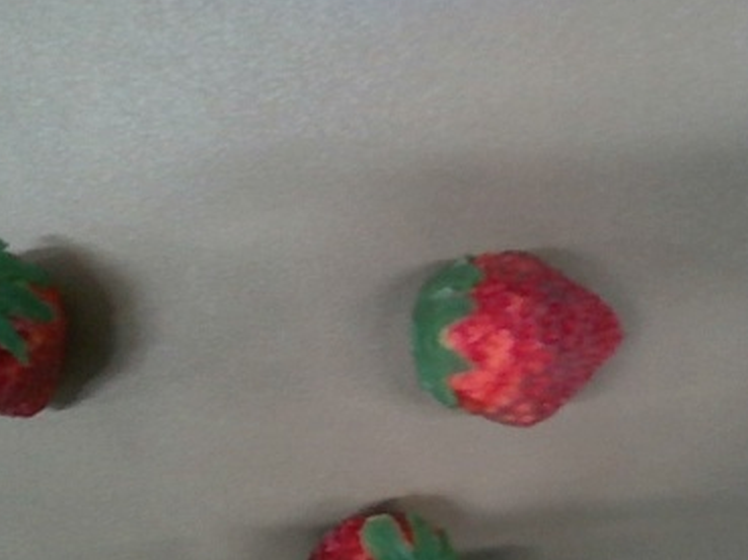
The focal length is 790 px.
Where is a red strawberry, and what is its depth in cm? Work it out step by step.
Position in the image: (509, 335)
Edges: (425, 287), (579, 388)
Span in the image = √((579 - 425)² + (388 - 287)²) = 184 px
Real span ≈ 3.4 cm
Distance from the camera = focal length · real span / span in the image = 790 · 3.4 / 184 = 14.6 cm
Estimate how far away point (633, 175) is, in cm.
15.4
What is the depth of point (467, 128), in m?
0.153
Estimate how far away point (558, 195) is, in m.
0.156
